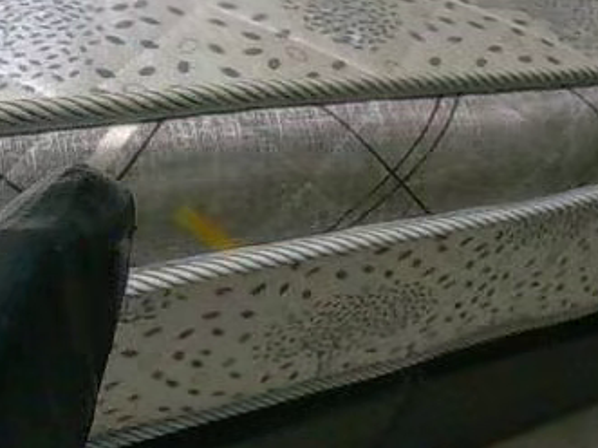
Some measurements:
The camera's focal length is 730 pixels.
Input: The point at (299, 261) — depth? In cm, please. Just the number.
Output: 34.0
Input: Please compute the straight-line distance between the point at (248, 56) and the point at (91, 145). In cm, please. Just the number.
Output: 9.1
Input: Give me the depth of the point at (528, 233). In cm, please. Just the number.
Output: 41.7
